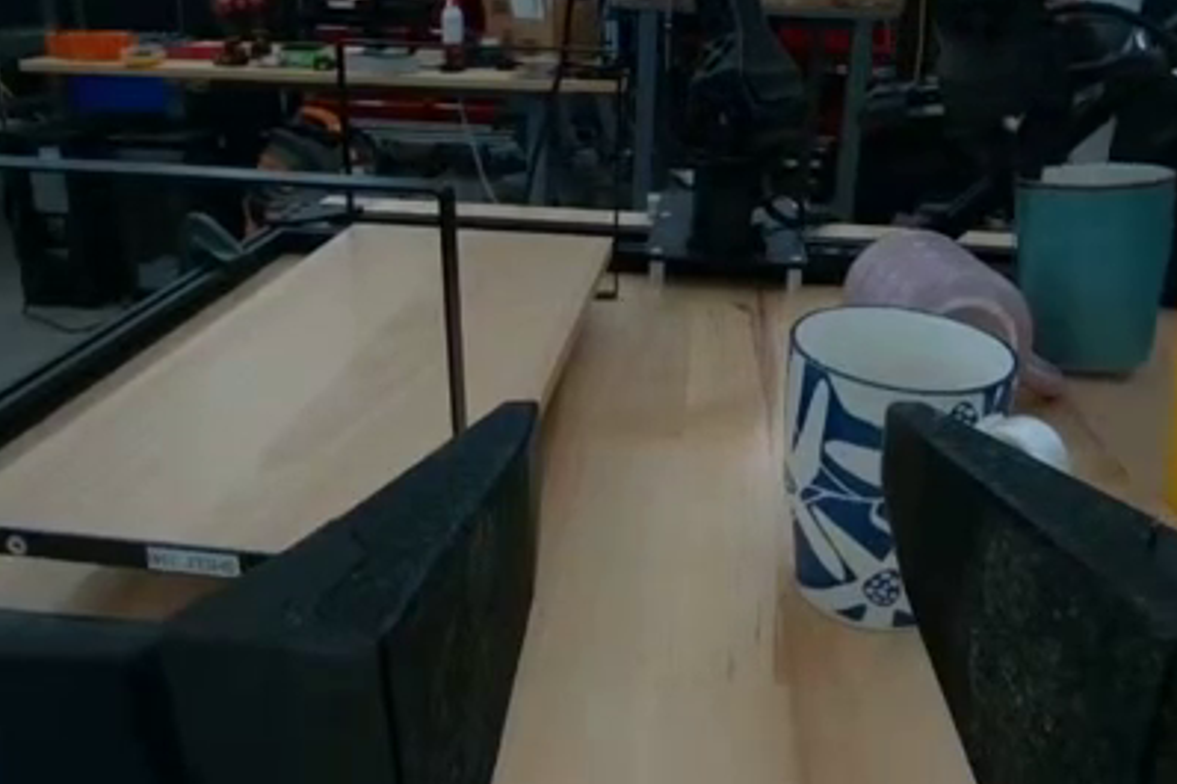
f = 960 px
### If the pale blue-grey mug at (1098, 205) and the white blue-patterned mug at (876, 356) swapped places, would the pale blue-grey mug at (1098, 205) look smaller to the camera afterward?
no

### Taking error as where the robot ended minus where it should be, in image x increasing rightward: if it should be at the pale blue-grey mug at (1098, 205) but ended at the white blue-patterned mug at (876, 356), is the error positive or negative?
negative

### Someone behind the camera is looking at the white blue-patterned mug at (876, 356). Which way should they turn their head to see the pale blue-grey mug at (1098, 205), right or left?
right

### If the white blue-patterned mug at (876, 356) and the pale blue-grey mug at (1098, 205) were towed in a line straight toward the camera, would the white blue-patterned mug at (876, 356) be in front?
yes

